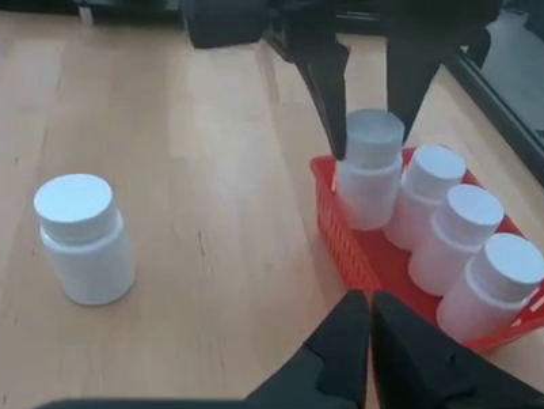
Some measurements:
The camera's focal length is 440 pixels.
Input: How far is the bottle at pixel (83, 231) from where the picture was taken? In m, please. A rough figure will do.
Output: 0.21
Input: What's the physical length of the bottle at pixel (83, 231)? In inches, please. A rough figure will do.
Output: 3
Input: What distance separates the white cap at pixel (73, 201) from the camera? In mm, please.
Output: 216
